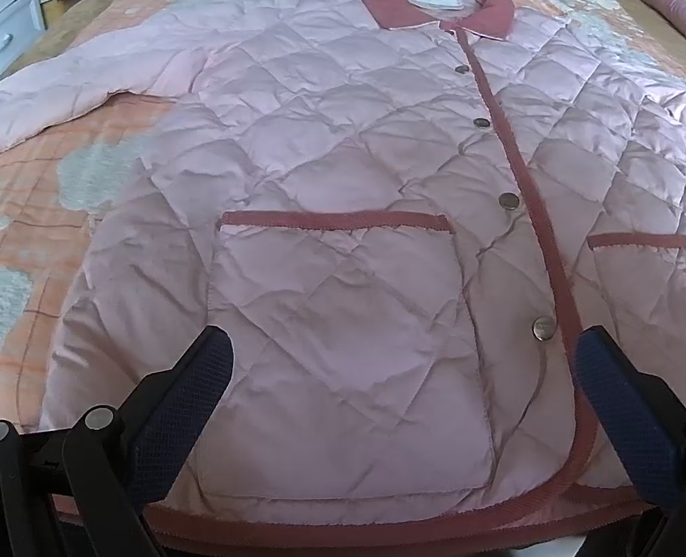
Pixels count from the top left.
How far does the spot at pixel <433, 463> lie from the point of view of this shot? Give it in millimeters. Tell me briefly.
Answer:
Estimated at 188 millimeters.
Estimate depth: the spot at pixel <257, 109>. Give it in millimeters. Answer in a sentence.
Answer:
It's 324 millimeters away.
Looking at this photo, what's the depth of the spot at pixel <212, 534>? Give it in millimeters. Answer in a sentence.
Answer:
I'd estimate 173 millimeters.
